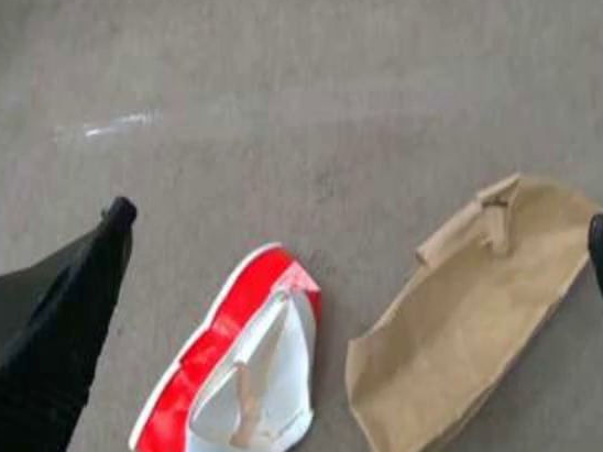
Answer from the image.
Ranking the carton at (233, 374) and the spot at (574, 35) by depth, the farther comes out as the spot at (574, 35).
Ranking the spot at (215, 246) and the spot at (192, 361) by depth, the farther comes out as the spot at (215, 246).
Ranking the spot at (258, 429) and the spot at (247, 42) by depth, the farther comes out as the spot at (247, 42).
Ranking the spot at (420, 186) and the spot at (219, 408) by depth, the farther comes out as the spot at (420, 186).
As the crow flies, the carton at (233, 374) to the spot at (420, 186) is 20.6 cm.
